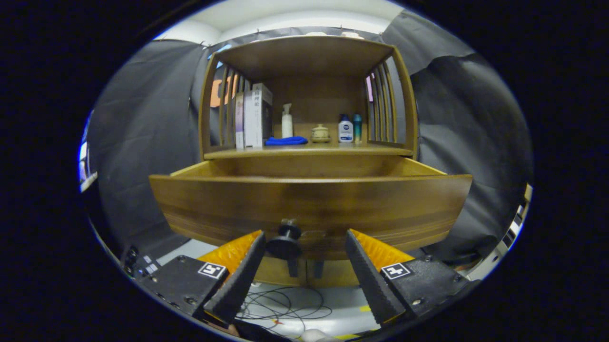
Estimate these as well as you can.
Q1. Which object has the greater depth, the wooden drawer at (309, 204) or the small lidded jar at (320, 133)?
A1. The small lidded jar.

Q2. How much further from the lens than the countertop stand boxes at (254, 116) is the white-and-blue bottle at (345, 131) in inches?
A2. 5.3 inches.

Q3. The small lidded jar at (320, 133) and the white-and-blue bottle at (345, 131): distance in inches?
A3. 4.6 inches.

Q4. Is the folded blue cloth at (286, 140) more remote from the camera than pixel (369, 211)? Write 1 for yes and 0 for no.
A4. 1

